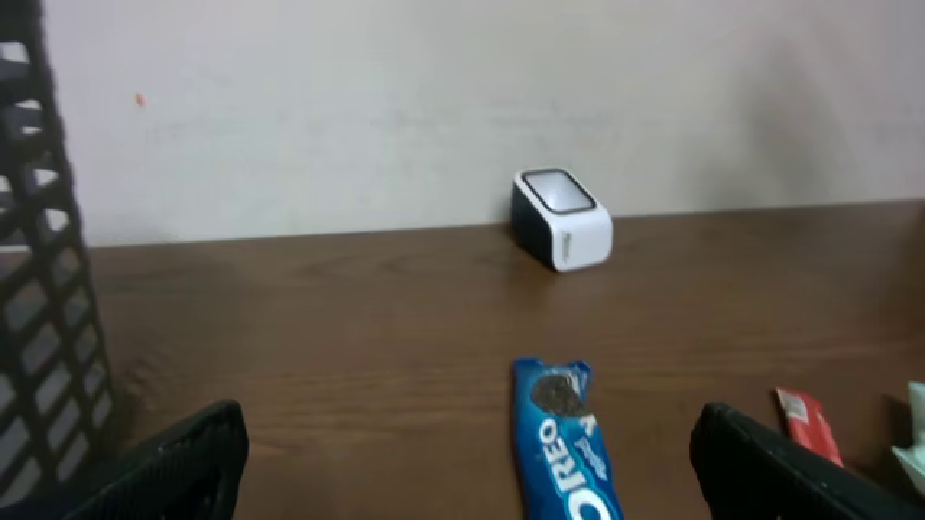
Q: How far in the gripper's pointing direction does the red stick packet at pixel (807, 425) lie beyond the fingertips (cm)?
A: 18.2
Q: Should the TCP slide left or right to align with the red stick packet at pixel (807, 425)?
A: right
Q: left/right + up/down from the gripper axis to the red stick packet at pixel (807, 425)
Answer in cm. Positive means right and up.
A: 25.0, -18.5
